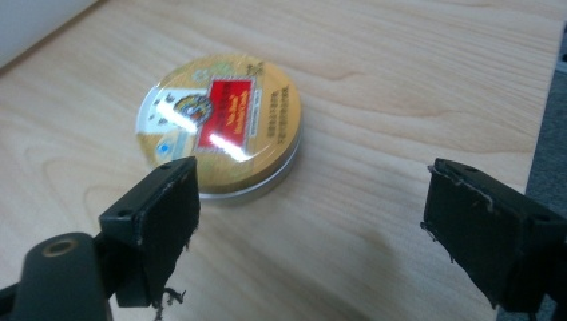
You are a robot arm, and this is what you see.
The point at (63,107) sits 6 in from the camera.
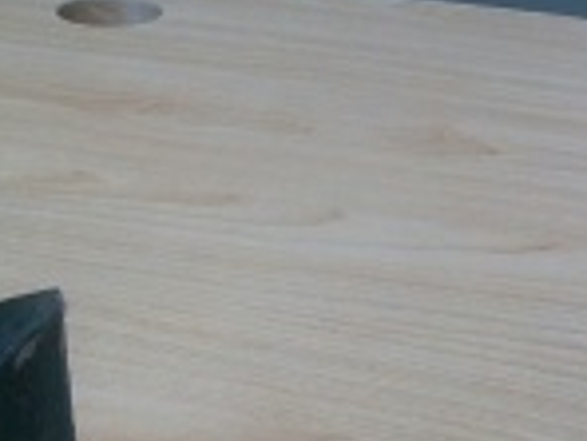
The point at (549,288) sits 9 in from the camera.
